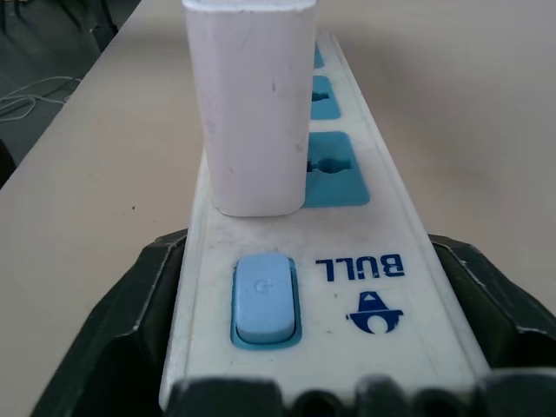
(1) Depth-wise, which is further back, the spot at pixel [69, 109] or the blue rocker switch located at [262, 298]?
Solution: The spot at pixel [69, 109]
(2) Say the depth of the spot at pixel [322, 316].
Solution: 2.6 inches
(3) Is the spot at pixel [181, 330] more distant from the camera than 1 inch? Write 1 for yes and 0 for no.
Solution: 1
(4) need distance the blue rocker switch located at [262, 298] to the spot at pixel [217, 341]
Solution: 0.4 inches
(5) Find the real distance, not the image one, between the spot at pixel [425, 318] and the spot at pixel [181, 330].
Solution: 1.8 inches
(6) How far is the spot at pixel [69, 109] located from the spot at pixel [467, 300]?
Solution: 8.7 inches
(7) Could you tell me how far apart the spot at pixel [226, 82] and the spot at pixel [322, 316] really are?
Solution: 1.8 inches
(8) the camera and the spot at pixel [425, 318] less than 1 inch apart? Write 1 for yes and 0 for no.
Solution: 0
